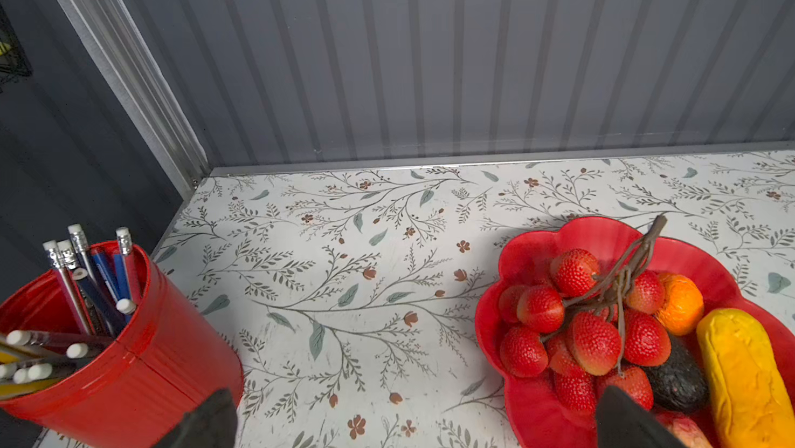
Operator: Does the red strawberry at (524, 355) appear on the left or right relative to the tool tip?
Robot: right
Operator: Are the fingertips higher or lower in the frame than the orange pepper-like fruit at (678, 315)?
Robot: lower
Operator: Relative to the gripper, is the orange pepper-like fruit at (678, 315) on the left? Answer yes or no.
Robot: no
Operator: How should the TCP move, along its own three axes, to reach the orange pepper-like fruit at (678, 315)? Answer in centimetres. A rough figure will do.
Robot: right 23 centimetres, down 14 centimetres, forward 18 centimetres
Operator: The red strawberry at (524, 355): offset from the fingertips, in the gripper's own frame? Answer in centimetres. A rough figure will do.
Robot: right 9 centimetres, down 15 centimetres, forward 14 centimetres
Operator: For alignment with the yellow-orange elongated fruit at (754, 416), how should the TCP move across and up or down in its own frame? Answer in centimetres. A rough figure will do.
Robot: right 23 centimetres, down 15 centimetres
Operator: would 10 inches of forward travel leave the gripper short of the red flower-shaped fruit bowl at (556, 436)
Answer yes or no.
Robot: no
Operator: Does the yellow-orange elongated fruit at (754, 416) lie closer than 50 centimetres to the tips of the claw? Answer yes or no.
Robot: yes
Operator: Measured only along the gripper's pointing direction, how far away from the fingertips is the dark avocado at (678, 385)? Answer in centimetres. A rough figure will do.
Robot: about 13 centimetres
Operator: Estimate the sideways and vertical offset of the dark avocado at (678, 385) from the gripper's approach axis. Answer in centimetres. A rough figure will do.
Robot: right 20 centimetres, down 16 centimetres
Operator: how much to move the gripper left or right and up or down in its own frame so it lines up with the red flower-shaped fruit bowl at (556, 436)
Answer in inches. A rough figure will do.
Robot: right 4 inches, down 8 inches
